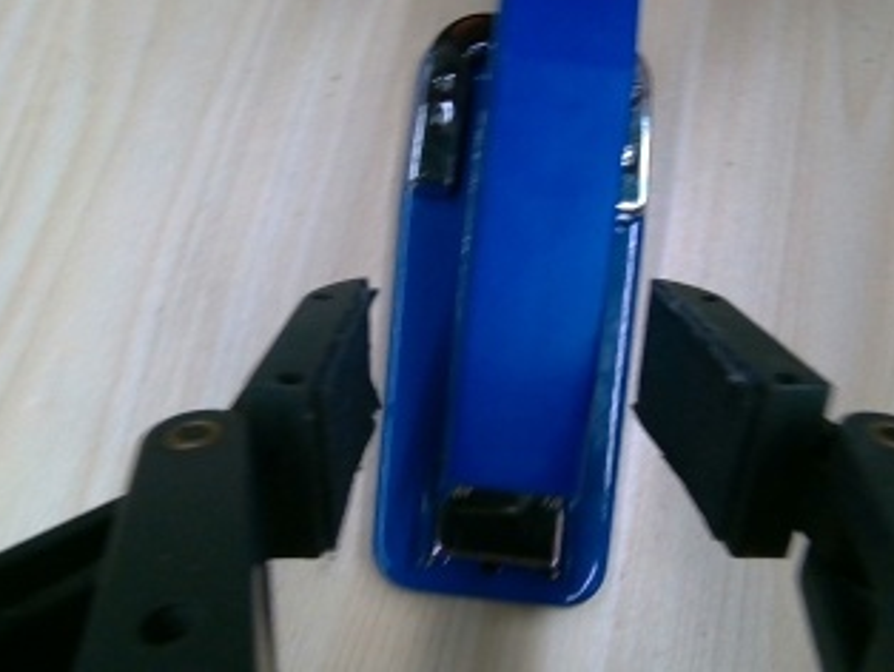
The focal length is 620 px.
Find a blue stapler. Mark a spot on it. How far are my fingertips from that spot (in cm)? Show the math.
Where the fingertips would meet: at (522, 341), depth ≈ 11.2 cm
Blue stapler: at (519, 240), depth ≈ 10.3 cm
Ahead = object depth - fingertip depth = 10.3 - 11.2 = -0.9 cm
Right of the fingertips ≈ -0.1 cm
Down from the fingertips ≈ -1.7 cm
Straight-line distance = √(ahead² + right² + down²) = √((-0.9)² + (-0.1)² + (-1.7)²) = 1.9 cm
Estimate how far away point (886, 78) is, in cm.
16.6
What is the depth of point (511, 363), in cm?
10.3
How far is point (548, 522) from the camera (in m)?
0.117
